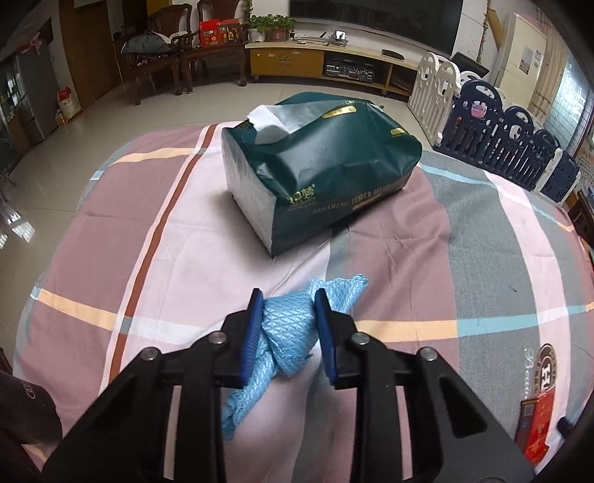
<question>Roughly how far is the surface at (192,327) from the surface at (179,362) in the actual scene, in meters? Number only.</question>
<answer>0.079</answer>
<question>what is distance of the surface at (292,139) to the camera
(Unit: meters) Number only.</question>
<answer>0.136</answer>
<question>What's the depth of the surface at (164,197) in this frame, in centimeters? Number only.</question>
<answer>20.4</answer>
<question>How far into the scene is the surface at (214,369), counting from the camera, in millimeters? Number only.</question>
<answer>62</answer>
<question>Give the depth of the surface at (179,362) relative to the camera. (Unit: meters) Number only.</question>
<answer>0.065</answer>
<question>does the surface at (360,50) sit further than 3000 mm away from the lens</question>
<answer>No.</answer>
